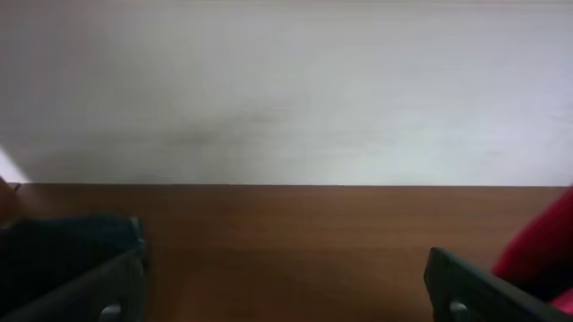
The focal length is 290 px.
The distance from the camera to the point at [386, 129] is five hundred twenty-four millimetres.
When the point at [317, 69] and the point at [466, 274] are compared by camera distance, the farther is the point at [317, 69].
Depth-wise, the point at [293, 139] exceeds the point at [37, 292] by one hundred ninety-six millimetres.
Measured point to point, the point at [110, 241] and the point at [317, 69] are four hundred eight millimetres apart.
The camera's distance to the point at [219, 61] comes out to four hundred thirty-eight millimetres.
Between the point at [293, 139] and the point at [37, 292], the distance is four hundred seventeen millimetres.
